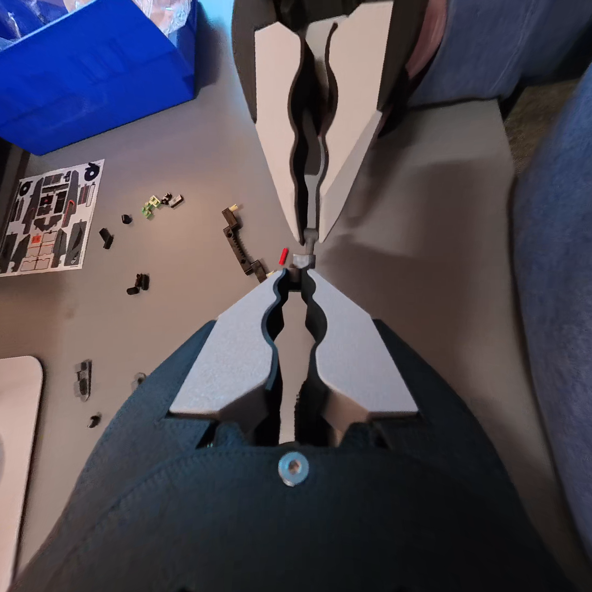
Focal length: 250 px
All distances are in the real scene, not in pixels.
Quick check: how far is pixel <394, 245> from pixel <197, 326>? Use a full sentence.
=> The vector from pixel <394, 245> to pixel <197, 326> has a length of 18.8 cm.
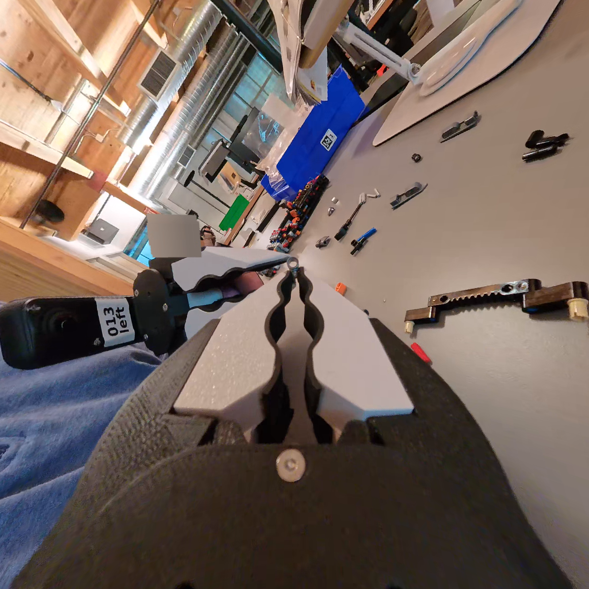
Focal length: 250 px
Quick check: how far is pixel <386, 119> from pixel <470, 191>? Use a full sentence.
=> The vector from pixel <386, 119> to pixel <470, 191> has a length of 32.4 cm.
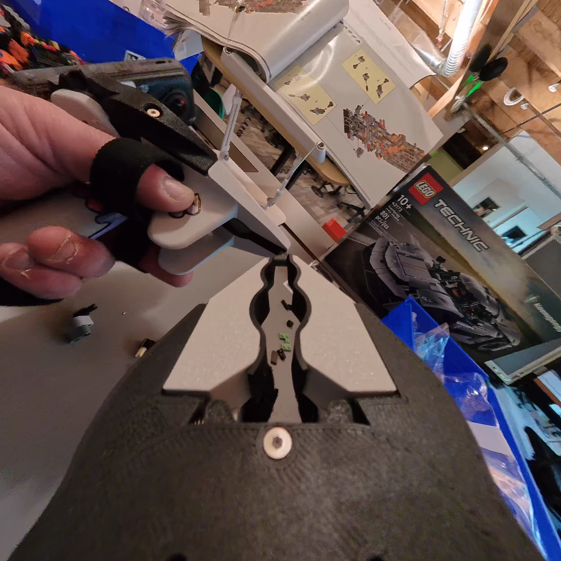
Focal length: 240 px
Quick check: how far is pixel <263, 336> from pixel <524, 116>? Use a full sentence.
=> The vector from pixel <263, 336> to pixel <524, 116> has a length of 791.7 cm.
